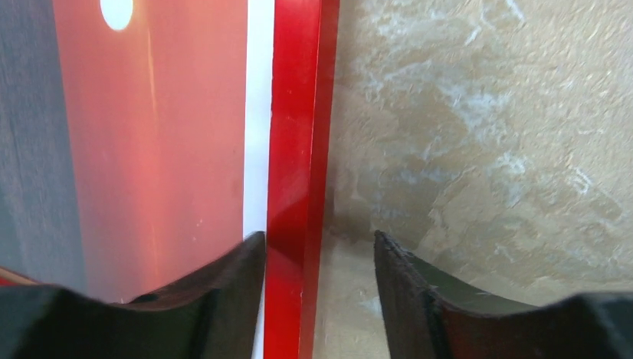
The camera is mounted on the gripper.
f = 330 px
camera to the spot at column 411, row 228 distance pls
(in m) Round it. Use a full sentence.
The camera sees the spot at column 411, row 228 at a depth of 0.15 metres.
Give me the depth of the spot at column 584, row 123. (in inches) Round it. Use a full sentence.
The distance from the camera to the spot at column 584, row 123 is 5 inches.
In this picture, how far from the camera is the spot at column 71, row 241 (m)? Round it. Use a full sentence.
The spot at column 71, row 241 lies at roughly 0.24 metres from the camera.
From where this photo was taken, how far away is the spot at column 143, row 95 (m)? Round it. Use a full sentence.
The camera sees the spot at column 143, row 95 at a depth of 0.18 metres.
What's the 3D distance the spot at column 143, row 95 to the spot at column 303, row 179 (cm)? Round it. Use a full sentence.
The vector from the spot at column 143, row 95 to the spot at column 303, row 179 has a length of 11 centimetres.
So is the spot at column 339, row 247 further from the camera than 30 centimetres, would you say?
Nope.
